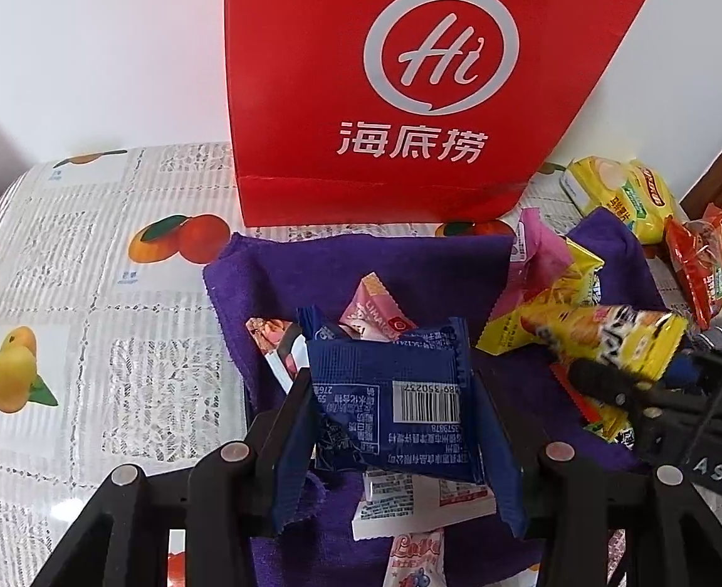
Which one is more in the foreground, the tall red paper bag located at [420, 52] or the surface at [150, 373]?
A. the surface at [150, 373]
B. the tall red paper bag located at [420, 52]

B.

Quick check: how far is the tall red paper bag located at [420, 52] from the dark blue snack packet located at [393, 409]?
A. 0.168 metres
B. 0.314 metres
C. 0.587 metres

A.

In three-dimensional space, how far apart are the white wrapper located at [420, 502] and the small pink packet located at [375, 308]?
A. 0.100 metres
B. 0.050 metres

A.

Q: distance between the counter located at [88, 346] and the purple cloth located at [339, 276]?
A. 0.179 metres
B. 0.261 metres

A.

How far into the scene is the small pink packet located at [375, 308], counting from the camera?
A. 0.043 metres
B. 0.093 metres
C. 0.201 metres
D. 0.435 metres

C.

